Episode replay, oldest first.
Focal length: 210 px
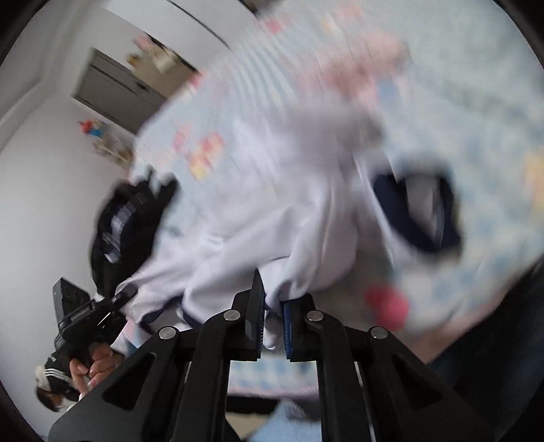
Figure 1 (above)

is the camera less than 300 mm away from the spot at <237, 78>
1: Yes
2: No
2
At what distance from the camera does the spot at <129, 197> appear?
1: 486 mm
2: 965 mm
1
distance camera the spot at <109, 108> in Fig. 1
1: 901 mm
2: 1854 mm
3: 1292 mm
2
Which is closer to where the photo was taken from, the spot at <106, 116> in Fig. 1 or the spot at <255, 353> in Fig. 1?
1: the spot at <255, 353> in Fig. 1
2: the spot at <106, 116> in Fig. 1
1
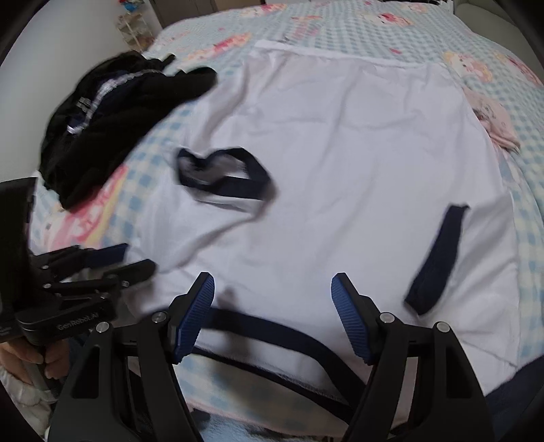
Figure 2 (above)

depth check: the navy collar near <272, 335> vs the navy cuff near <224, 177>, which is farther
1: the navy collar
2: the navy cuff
2
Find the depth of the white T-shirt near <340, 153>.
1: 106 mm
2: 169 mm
2
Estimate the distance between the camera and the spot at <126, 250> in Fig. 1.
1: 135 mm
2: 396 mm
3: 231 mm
2
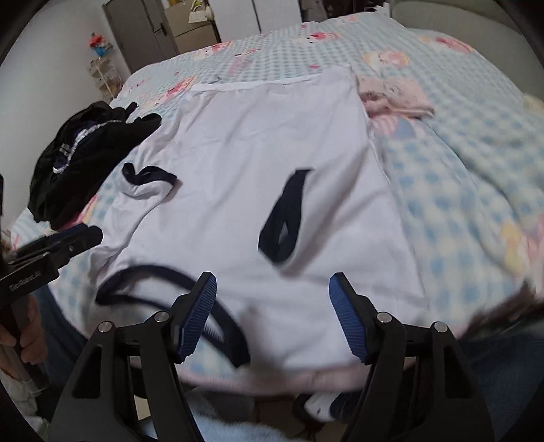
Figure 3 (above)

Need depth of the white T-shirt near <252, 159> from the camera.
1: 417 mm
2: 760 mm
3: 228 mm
3
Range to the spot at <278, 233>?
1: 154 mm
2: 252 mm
1
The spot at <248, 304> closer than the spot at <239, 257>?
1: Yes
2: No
1
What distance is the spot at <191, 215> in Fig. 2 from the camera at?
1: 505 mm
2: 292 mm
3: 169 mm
3
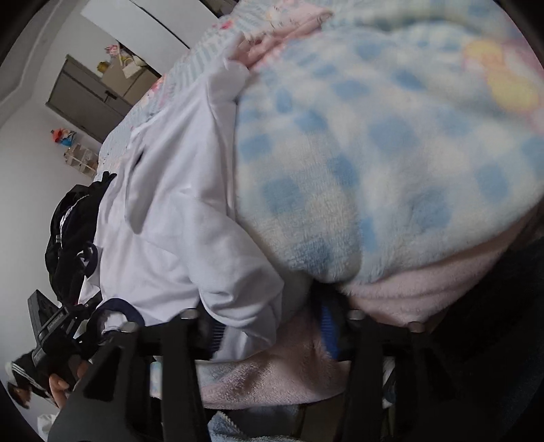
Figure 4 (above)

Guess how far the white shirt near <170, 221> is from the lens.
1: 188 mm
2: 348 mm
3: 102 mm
3
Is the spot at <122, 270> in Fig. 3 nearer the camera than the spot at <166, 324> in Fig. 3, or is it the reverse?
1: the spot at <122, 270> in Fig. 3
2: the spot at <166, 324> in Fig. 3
2
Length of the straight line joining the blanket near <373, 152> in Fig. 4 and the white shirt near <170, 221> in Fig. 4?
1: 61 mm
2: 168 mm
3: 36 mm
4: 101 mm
4
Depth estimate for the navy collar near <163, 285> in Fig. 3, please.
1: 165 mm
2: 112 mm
1
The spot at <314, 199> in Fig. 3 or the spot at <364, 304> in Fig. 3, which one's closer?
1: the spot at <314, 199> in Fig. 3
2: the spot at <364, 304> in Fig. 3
2
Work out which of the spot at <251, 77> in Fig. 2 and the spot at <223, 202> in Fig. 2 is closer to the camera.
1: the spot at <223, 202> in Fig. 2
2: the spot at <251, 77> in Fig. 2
1
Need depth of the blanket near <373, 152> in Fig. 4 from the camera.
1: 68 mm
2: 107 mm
1
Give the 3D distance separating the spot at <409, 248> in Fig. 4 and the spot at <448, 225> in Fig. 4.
16 mm
